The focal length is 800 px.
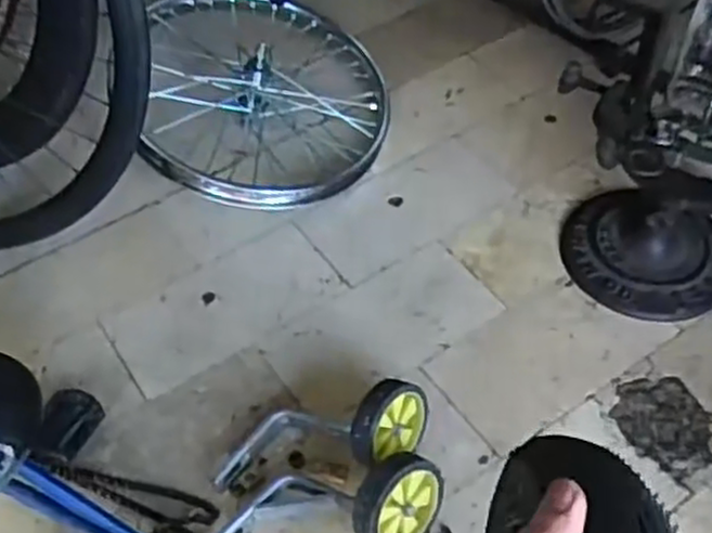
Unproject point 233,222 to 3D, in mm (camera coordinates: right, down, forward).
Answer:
(-173, -62, 1125)

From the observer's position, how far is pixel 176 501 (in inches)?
34.33

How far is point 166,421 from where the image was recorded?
938 mm

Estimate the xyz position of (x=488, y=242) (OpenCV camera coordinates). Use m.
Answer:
(0.182, -0.033, 1.101)

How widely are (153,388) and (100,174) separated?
27.6 cm

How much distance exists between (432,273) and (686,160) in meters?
0.460

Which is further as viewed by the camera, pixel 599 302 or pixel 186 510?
pixel 599 302

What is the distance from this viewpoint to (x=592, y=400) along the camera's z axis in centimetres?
94.7

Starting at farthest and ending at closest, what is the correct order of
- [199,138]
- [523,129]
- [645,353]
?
[523,129] → [199,138] → [645,353]

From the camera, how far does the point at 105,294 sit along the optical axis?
3.425ft

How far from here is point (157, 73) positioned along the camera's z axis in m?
1.174

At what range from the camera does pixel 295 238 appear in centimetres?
110.9

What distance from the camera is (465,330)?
3.336ft

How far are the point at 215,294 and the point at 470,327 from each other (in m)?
0.336

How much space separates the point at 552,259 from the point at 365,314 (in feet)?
0.880

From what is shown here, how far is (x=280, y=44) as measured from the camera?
4.195 ft

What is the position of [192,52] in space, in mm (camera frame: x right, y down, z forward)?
(-248, -324, 1218)

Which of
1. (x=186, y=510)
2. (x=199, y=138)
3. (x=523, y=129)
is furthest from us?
(x=523, y=129)

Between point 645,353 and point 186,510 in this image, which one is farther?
point 645,353

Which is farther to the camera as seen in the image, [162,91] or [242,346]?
[162,91]

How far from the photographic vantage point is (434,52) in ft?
4.462

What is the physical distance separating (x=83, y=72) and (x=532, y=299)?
654 mm

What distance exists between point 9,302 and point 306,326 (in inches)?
15.95
